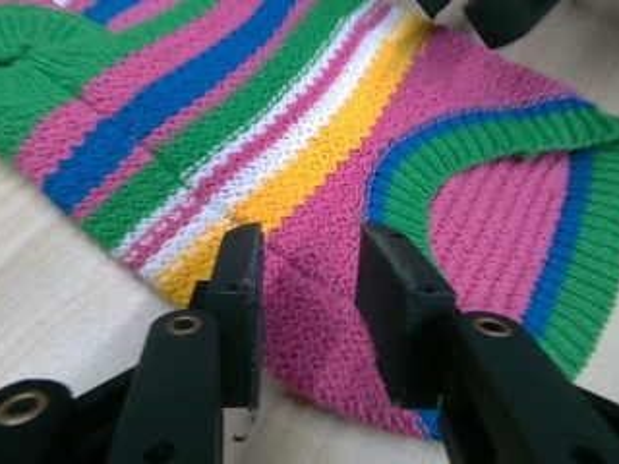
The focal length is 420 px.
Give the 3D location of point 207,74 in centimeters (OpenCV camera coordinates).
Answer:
(-3.8, -5.8, 15.2)

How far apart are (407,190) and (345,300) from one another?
0.049 meters

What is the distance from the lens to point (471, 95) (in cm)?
17.3

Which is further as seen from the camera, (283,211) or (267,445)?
(283,211)

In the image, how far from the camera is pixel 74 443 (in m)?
0.057

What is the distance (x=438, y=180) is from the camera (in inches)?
6.14

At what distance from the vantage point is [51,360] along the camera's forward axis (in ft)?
0.366

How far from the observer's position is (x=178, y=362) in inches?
2.37

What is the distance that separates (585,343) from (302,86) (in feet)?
0.423

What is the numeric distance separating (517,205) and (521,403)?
4.67 inches

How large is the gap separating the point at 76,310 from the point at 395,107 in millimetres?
132

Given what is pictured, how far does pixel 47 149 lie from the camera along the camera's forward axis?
12.9 cm

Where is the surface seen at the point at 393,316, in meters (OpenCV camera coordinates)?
(0.016, 0.016, 0.081)

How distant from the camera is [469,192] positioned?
0.159m

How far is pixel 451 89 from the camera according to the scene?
17.1 centimetres

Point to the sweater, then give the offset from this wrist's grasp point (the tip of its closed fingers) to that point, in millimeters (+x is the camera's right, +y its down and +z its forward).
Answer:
(300, 124), offset (-3, -46, 38)

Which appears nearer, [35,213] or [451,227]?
[35,213]
